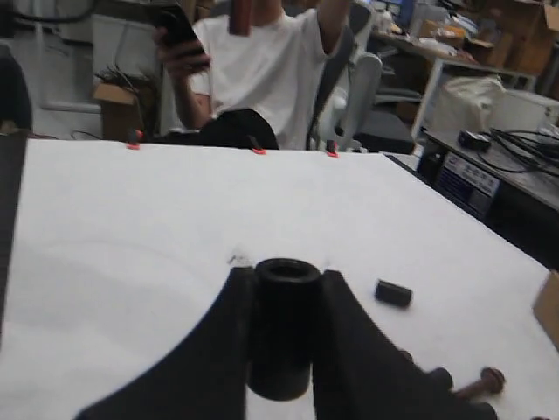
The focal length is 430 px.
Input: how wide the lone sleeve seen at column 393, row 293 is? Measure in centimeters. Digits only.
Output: 2.1
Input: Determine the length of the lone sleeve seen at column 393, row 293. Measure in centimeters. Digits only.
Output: 3.7
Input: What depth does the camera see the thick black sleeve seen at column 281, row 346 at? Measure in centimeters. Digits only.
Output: 10.5
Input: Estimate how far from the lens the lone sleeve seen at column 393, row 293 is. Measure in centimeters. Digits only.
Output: 41.7
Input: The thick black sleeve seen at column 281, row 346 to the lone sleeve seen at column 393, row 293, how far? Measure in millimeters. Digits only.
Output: 335
